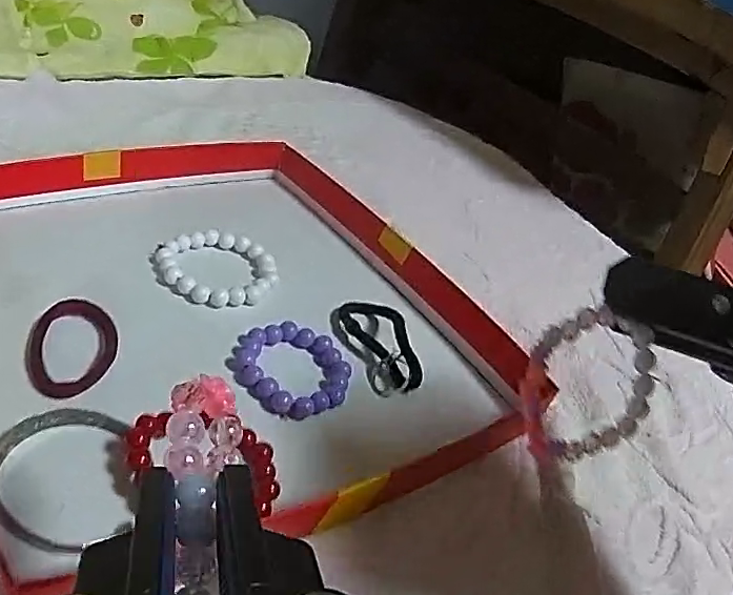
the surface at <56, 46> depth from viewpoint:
24.6 inches.
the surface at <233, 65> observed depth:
27.1 inches.
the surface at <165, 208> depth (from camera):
15.1 inches.
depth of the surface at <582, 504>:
11.7 inches.
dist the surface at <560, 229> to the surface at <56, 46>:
22.3 inches.
